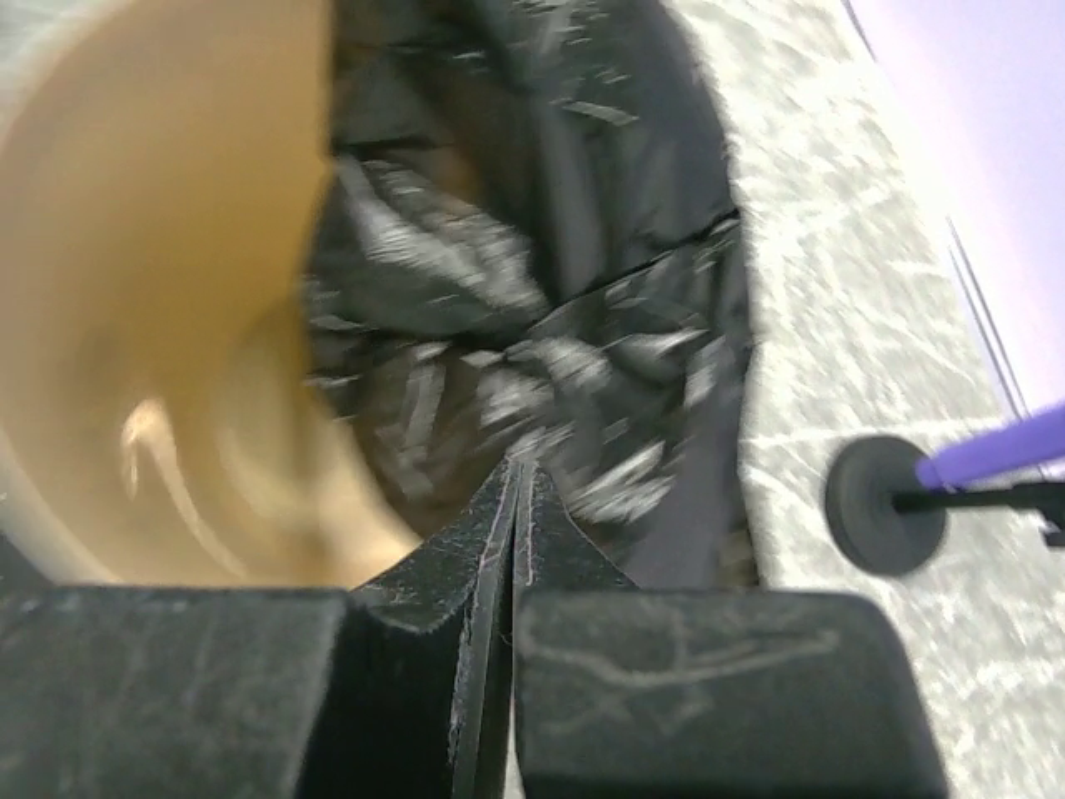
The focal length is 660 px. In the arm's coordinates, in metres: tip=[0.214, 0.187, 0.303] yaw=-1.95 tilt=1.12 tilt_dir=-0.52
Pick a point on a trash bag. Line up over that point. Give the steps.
Trash bag: pixel (533, 283)
Going straight down, the gripper lands at: (408, 521)
Error right in the picture ≈ 0.007 m
Error up in the picture ≈ 0.055 m
Picture right, in the arm's axes = (cos(yaw), sin(yaw)) = (cos(-1.95), sin(-1.95)) = (-0.370, -0.929)
Picture up, in the arm's axes = (-sin(yaw), cos(yaw)) = (0.929, -0.370)
Move = error right × picture right + error up × picture up = 0.007 × (-0.370, -0.929) + 0.055 × (0.929, -0.370) = (0.049, -0.027) m
Target = tip + move = (0.214, 0.187) + (0.049, -0.027) = (0.263, 0.160) m
Distance to move = √(0.049² + (-0.027)²) = 0.056 m
Lined up already (within 0.02 m)? 0.056 ≥ 0.02, so no
